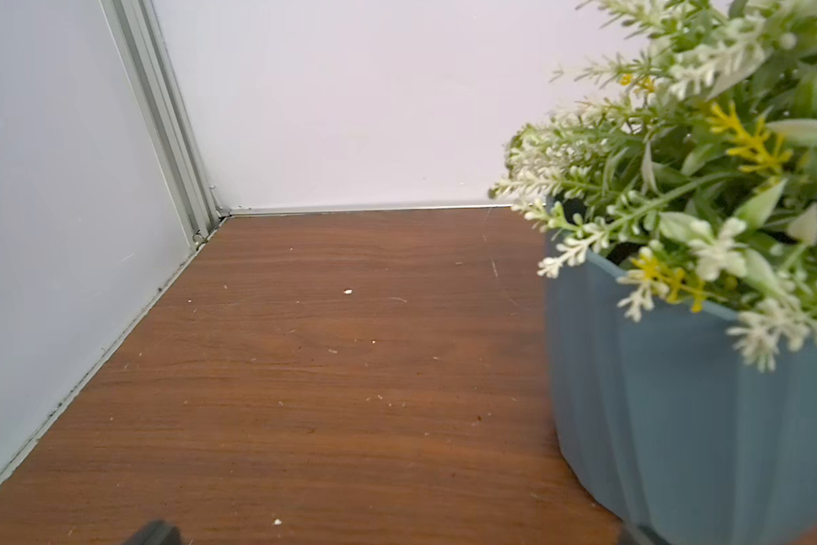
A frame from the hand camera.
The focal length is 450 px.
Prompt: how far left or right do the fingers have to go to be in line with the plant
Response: right by 0.099 m

